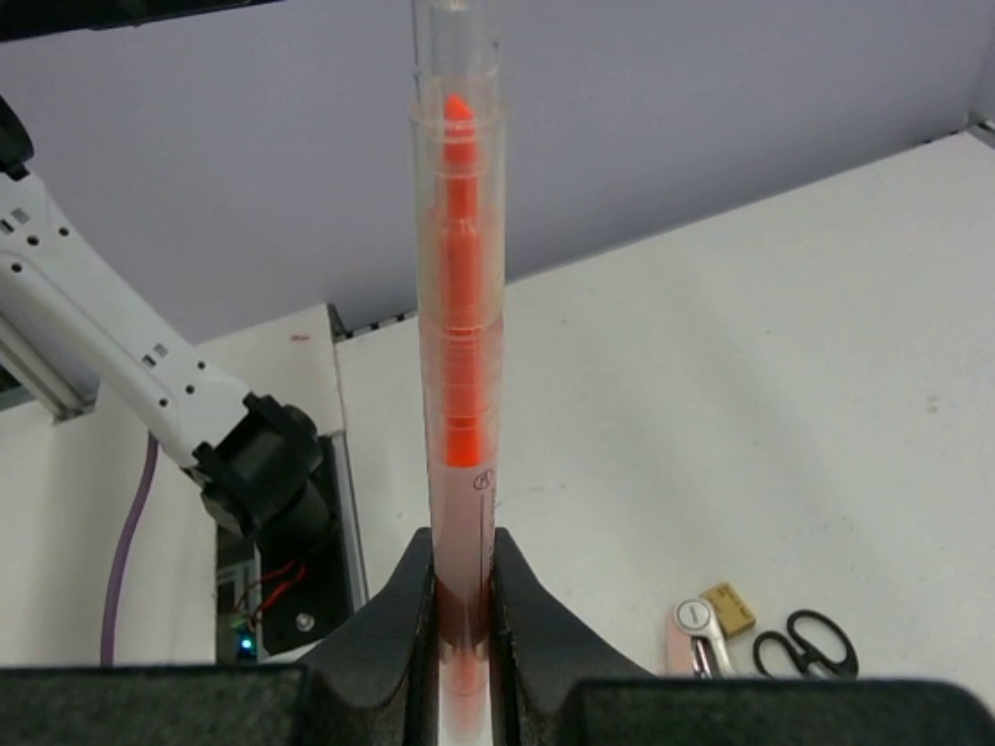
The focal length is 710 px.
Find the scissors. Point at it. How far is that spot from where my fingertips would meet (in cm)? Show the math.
Where the fingertips would meet: at (466, 526), depth ≈ 14.9 cm
Scissors: at (800, 646), depth ≈ 44.3 cm
Ahead = object depth - fingertip depth = 44.3 - 14.9 = 29.4 cm
Right of the fingertips ≈ 20.9 cm
Down from the fingertips ≈ 11.2 cm
Total distance = √(ahead² + right² + down²) = √(29.4² + 20.9² + 11.2²) = 37.8 cm
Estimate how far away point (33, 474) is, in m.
0.714
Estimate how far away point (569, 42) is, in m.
0.625
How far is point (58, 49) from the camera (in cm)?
55.2
